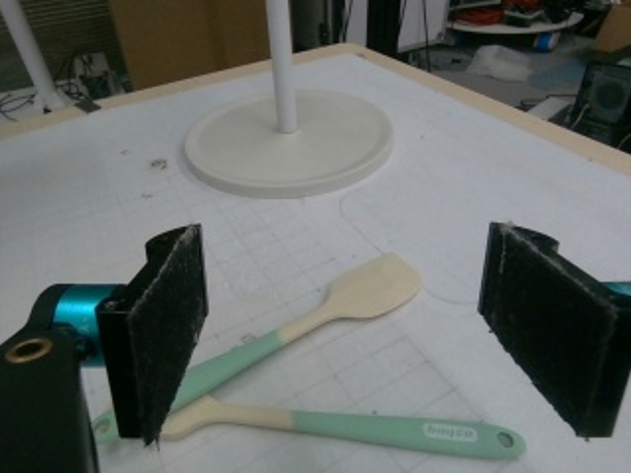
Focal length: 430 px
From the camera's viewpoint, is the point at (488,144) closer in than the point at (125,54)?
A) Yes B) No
A)
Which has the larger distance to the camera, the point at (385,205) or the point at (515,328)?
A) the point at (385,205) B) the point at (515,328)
A)
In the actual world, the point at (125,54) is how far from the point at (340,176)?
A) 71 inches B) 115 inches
A)
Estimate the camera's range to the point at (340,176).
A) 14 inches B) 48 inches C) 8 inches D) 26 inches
A)
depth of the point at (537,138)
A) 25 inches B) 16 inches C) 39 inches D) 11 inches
B)
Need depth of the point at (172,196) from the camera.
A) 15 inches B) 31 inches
A)
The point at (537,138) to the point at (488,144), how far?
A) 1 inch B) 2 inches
B)
